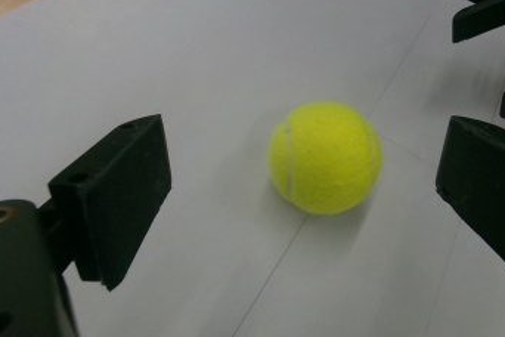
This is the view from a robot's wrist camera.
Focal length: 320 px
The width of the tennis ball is 61 millimeters.
